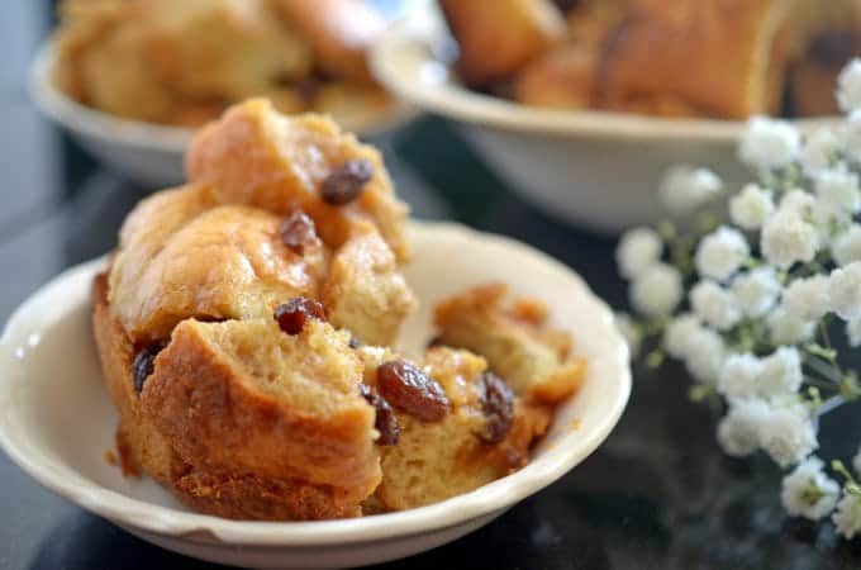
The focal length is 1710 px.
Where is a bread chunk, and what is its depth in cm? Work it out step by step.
Location: (265, 402)
Endpoints: (156, 366), (371, 437)
Apparent size = sqrt((371 - 156)**2 + (437 - 366)**2) = 226 px
True size ~ 4.6 cm
Depth = focal length * true size / apparent size = 1710 * 4.6 / 226 = 34.8 cm
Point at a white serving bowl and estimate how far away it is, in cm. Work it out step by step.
Location: (155, 139)
Endpoints: (37, 105), (413, 117)
Apparent size = sqrt((413 - 37)**2 + (117 - 105)**2) = 376 px
True size ~ 12.6 cm
Depth = focal length * true size / apparent size = 1710 * 12.6 / 376 = 57.3 cm
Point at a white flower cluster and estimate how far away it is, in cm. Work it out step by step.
Location: (769, 430)
Endpoints: (719, 423), (816, 437)
Apparent size = sqrt((816 - 719)**2 + (437 - 423)**2) = 98 px
True size ~ 2.2 cm
Depth = focal length * true size / apparent size = 1710 * 2.2 / 98 = 38.4 cm
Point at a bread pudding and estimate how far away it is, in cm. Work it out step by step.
Location: (307, 340)
Endpoints: (120, 237), (527, 457)
Apparent size = sqrt((527 - 120)**2 + (457 - 237)**2) = 463 px
True size ~ 10.2 cm
Depth = focal length * true size / apparent size = 1710 * 10.2 / 463 = 37.7 cm
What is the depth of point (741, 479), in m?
0.417
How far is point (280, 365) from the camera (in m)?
0.349
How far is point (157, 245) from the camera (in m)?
0.386
